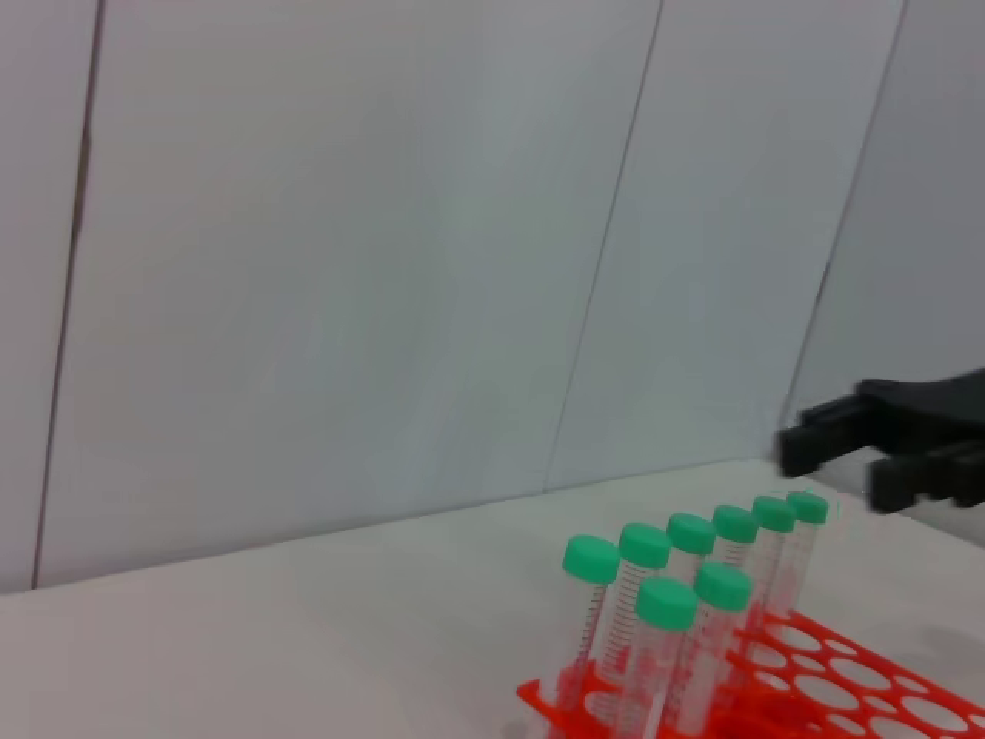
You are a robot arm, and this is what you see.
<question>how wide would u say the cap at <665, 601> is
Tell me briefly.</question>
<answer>It measures about 2.0 centimetres.</answer>
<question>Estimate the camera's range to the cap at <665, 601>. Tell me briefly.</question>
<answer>32.3 centimetres or so.</answer>
